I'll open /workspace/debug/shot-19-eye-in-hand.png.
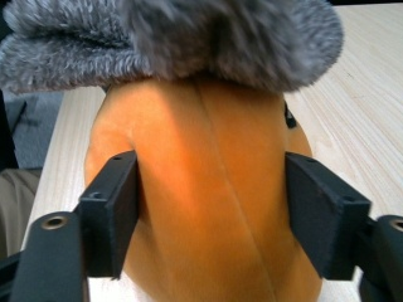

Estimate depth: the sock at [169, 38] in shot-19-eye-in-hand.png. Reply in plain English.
The sock at [169, 38] in shot-19-eye-in-hand.png sits about 7.1 centimetres away.
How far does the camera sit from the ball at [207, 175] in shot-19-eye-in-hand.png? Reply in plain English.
8.3 centimetres from the camera.
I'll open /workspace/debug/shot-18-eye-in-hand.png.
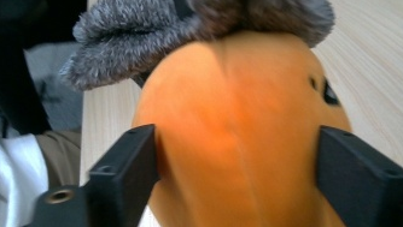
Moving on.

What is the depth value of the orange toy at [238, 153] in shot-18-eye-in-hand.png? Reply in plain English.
Close to 8.0 centimetres.
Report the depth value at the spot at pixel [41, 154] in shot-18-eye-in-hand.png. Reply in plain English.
The depth is 33.5 centimetres.
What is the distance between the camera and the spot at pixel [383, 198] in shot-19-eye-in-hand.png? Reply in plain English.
The depth is 22.3 centimetres.
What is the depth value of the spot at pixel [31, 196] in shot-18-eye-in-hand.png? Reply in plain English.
29.6 centimetres from the camera.
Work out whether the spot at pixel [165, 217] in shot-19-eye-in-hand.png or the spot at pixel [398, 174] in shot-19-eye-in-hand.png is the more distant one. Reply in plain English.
The spot at pixel [398, 174] in shot-19-eye-in-hand.png is deeper.
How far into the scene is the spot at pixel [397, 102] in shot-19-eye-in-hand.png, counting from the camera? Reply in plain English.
Depth: 31.5 centimetres.
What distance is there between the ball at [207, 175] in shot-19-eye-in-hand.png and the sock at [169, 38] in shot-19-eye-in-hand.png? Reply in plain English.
Estimated: 4.0 centimetres.
